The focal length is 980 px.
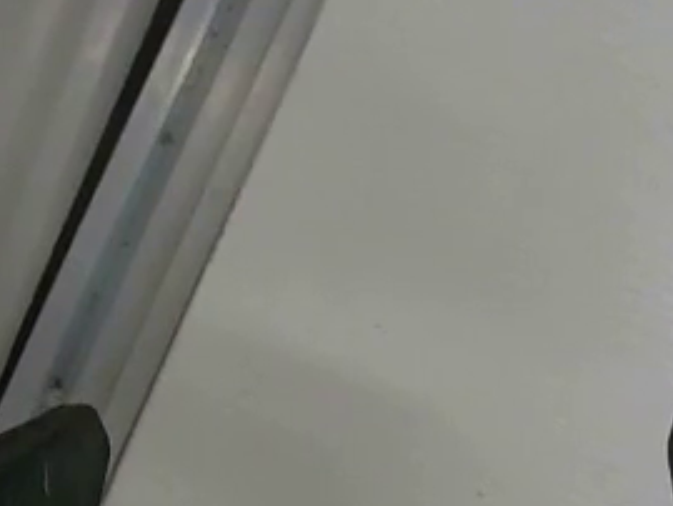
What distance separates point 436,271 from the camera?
0.247 meters

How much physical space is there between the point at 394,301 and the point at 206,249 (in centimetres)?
5.1

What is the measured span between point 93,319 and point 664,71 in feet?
0.528

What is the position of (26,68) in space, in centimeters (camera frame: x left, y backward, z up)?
(8.1, -26.6, 4.8)

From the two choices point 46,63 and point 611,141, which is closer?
point 611,141

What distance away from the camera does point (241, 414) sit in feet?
0.821

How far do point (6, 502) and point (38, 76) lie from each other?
6.66 inches

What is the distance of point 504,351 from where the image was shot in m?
0.243

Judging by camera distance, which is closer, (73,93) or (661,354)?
(661,354)

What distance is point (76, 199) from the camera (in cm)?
26.7

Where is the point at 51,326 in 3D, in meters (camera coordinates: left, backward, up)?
(0.076, -0.269, -0.020)

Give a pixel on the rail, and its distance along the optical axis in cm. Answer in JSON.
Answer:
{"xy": [211, 83], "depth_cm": 26.1}

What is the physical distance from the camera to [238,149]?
25.8 centimetres

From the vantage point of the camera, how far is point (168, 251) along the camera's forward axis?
0.259m

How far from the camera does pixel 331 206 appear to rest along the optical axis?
0.826ft

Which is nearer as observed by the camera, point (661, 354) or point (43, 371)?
point (661, 354)

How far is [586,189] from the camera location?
9.62 inches

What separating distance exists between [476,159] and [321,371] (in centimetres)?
6.7
